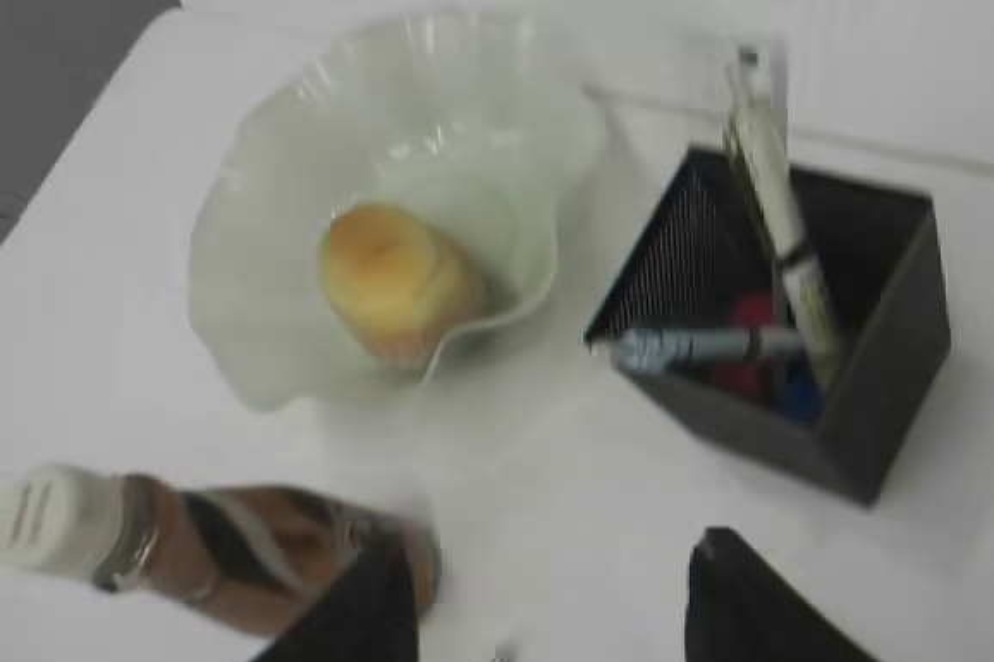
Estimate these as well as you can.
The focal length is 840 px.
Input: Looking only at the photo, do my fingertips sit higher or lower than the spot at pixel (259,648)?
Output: Higher.
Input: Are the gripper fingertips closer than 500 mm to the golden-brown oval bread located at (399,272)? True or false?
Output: True.
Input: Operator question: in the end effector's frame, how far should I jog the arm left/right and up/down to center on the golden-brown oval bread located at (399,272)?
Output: Left 53 mm; down 26 mm.
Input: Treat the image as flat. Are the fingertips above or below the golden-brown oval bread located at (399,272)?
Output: Below.
